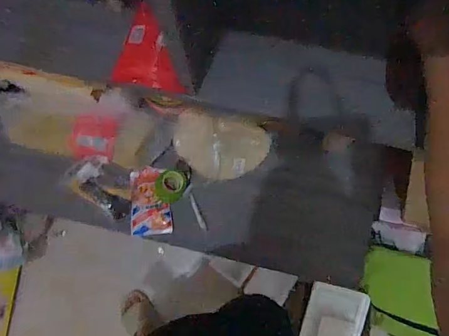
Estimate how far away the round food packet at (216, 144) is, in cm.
88.2
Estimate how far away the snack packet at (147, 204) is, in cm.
89.4
